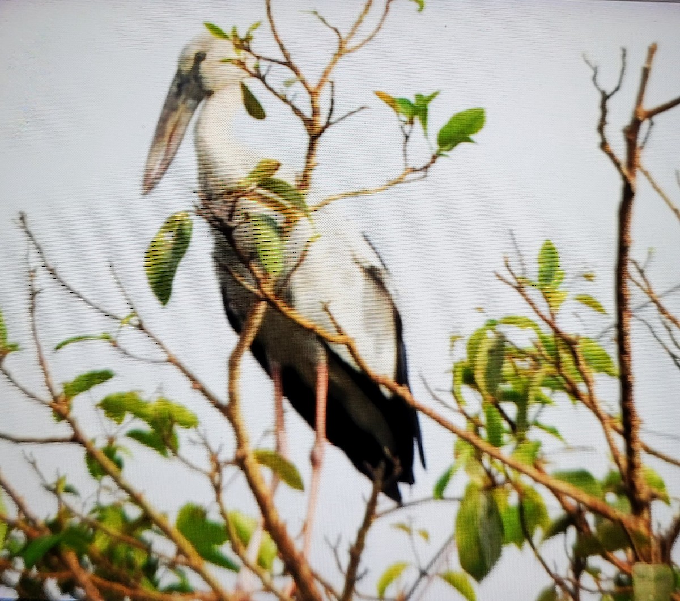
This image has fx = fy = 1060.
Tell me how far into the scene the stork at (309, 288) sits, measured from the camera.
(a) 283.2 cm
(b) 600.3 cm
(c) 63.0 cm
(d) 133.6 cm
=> d
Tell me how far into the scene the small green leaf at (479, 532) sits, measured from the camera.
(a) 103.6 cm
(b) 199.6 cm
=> a
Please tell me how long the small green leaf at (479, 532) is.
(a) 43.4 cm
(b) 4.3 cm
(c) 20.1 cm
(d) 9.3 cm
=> d
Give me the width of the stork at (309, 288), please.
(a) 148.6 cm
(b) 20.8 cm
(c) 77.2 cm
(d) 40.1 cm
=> b
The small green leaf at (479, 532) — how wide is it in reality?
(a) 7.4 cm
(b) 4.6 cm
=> b
